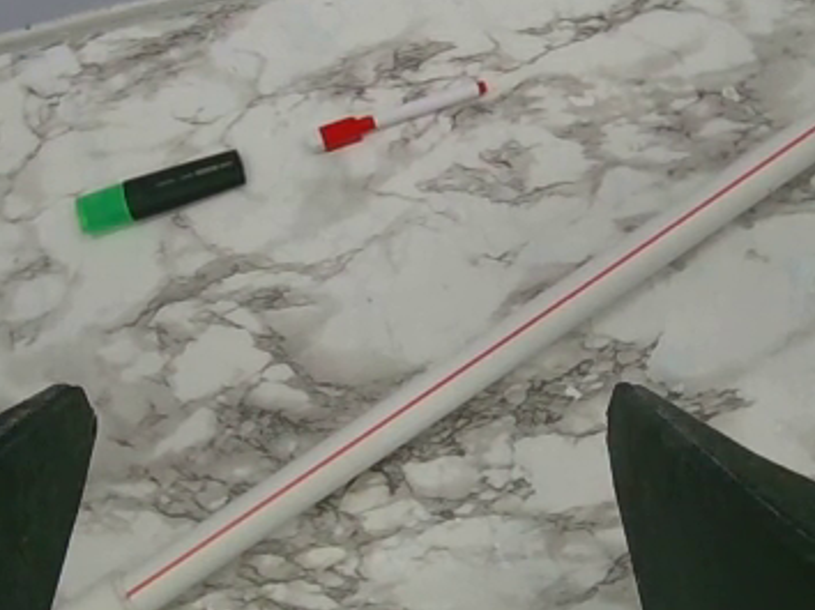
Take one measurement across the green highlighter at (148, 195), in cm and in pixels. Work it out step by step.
Physical span ≈ 10.5 cm
Edges: (80, 218), (243, 164)
Span in pixels = √((243 − 80)² + (218 − 164)²) = 172 px
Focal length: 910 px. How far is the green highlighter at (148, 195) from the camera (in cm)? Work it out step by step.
Distance from the camera = focal length × physical span / span in pixels = 910 × 10.5 / 172 = 55.6 cm
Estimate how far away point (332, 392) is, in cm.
50.2
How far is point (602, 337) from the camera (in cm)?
49.2
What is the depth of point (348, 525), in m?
0.477
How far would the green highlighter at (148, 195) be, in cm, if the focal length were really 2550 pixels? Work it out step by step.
Distance from the camera = focal length × physical span / span in pixels = 2550 × 10.5 / 172 = 155.7 cm
